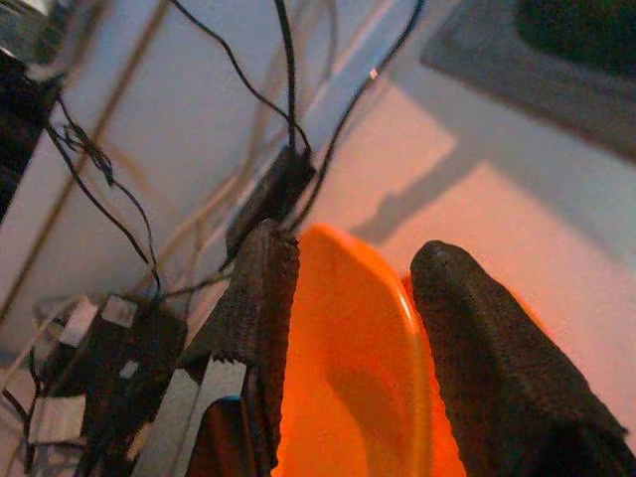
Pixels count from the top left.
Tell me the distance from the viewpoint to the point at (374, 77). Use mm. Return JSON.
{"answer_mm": 407}
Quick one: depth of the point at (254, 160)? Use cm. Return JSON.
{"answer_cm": 44.5}
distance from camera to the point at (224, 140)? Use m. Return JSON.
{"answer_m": 0.427}
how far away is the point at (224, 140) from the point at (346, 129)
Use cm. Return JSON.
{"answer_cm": 13.1}
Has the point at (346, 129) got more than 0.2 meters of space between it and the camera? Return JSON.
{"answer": true}
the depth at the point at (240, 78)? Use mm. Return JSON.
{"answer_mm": 385}
